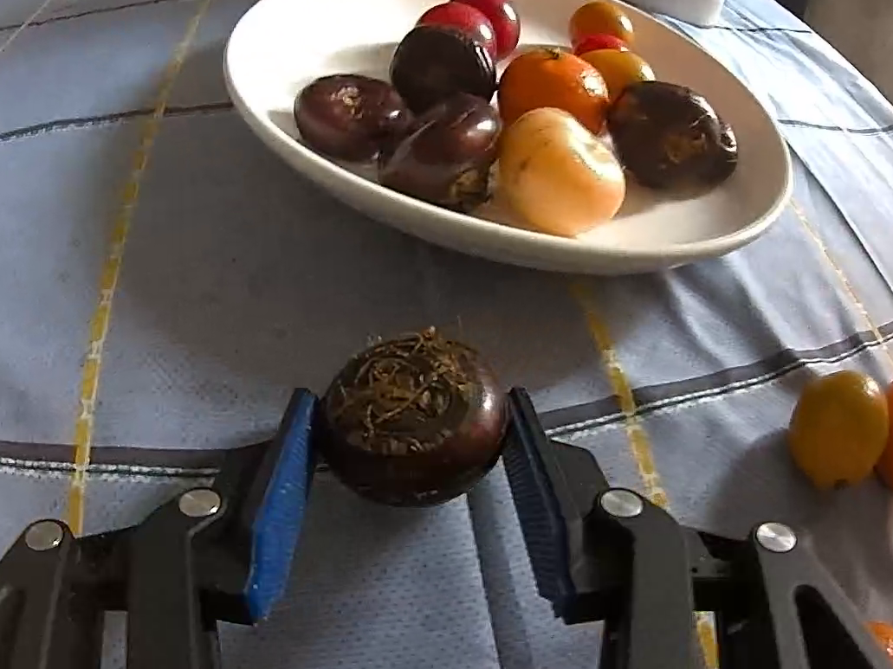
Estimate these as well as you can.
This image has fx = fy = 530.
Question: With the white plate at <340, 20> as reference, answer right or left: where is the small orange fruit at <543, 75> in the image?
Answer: Right

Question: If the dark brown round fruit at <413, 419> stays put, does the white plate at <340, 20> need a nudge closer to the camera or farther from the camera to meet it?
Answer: Closer

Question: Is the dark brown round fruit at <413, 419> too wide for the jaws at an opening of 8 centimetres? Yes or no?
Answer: No

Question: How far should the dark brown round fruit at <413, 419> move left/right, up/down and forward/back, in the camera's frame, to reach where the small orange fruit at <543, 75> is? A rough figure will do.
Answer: Right by 5 centimetres; up by 10 centimetres; forward by 8 centimetres

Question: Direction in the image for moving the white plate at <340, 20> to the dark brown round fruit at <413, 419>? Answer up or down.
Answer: Down

